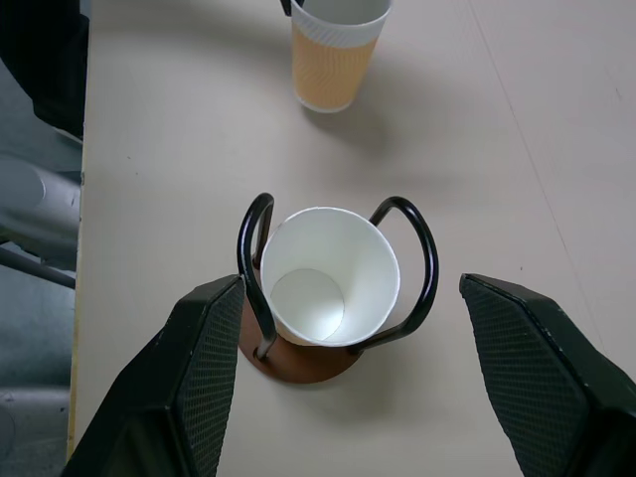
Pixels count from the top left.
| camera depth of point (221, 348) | 8.3 centimeters |
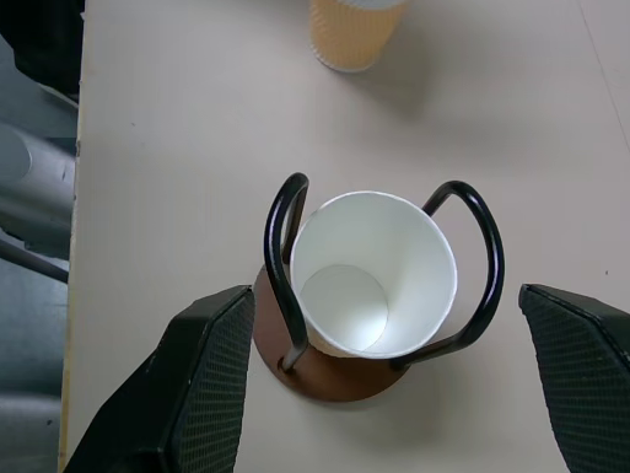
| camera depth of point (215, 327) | 8.0 centimeters |
